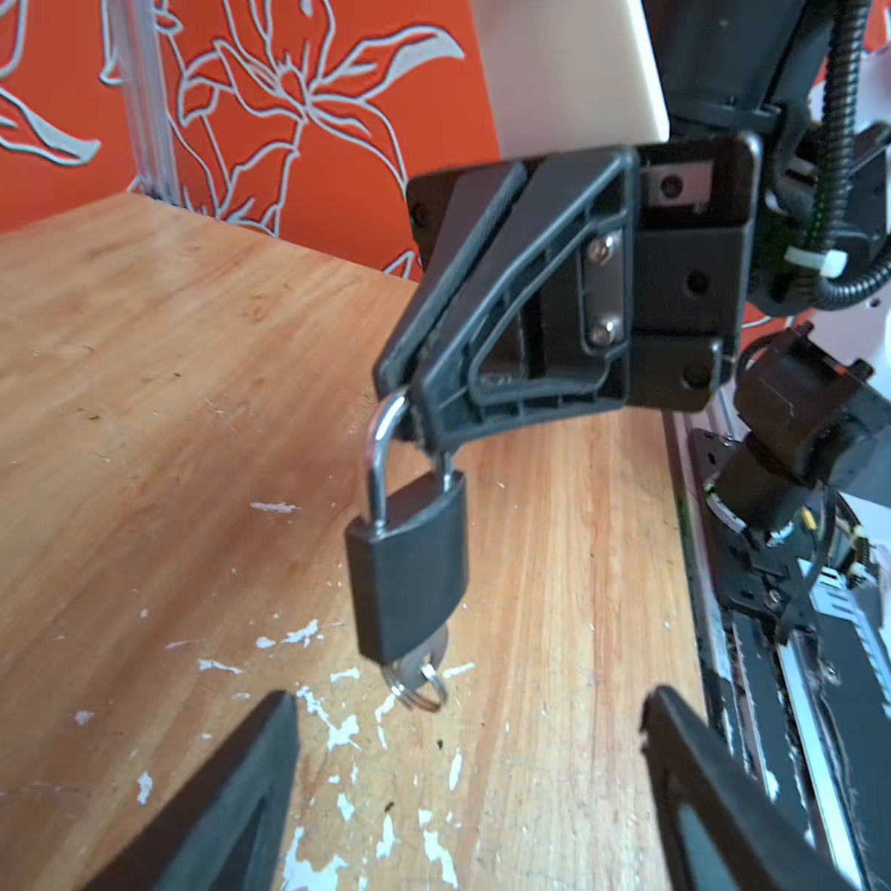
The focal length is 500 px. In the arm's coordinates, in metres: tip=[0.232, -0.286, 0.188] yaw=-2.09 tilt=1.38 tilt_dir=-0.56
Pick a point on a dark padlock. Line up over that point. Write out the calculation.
Dark padlock: pixel (410, 569)
Where the gripper would land: below the image
Offset right in the image ≈ -0.014 m
Offset up in the image ≈ 0.018 m
Image right, in the arm's axes = (cos(yaw), sin(yaw)) = (cos(-2.09), sin(-2.09)) = (-0.496, -0.868)
Image up, in the arm's axes = (-sin(yaw), cos(yaw)) = (0.868, -0.496)
Move = offset right × image right + offset up × image up = -0.014 × (-0.496, -0.868) + 0.018 × (0.868, -0.496) = (0.023, 0.003) m
Target = tip + move = (0.232, -0.286) + (0.023, 0.003) = (0.255, -0.283) m
Length of the move = √(0.023² + 0.003²) = 0.023 m
Lined up already (within 0.02 m)? 0.023 ≥ 0.02, so no
